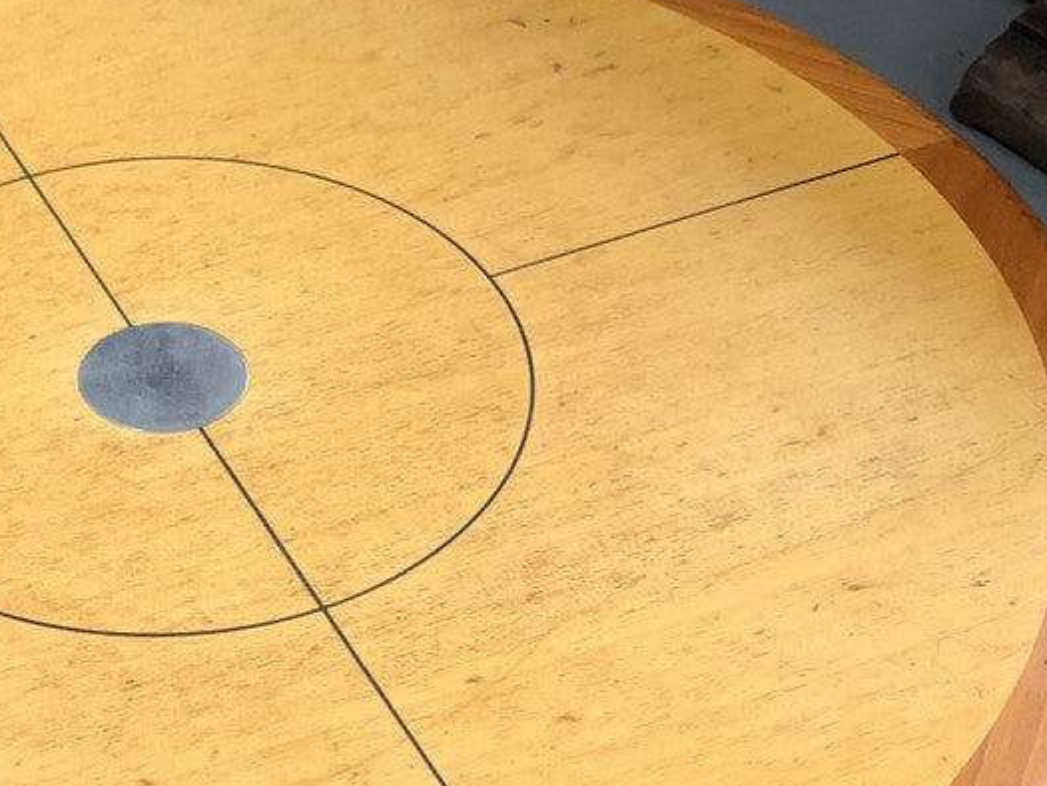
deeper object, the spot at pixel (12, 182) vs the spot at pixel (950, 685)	the spot at pixel (12, 182)
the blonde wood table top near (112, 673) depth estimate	1.75 metres
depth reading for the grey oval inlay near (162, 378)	1.91 metres
